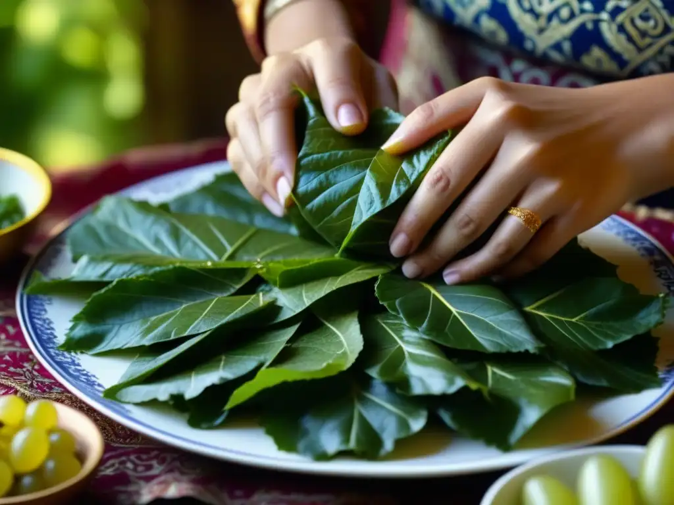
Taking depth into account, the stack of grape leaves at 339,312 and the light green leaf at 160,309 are 9.2cm apart.
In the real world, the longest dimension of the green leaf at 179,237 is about 14.6cm.
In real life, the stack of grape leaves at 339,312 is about 29.4cm long.
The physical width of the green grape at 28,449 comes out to 2.0cm.
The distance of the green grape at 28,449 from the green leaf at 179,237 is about 21.3cm.
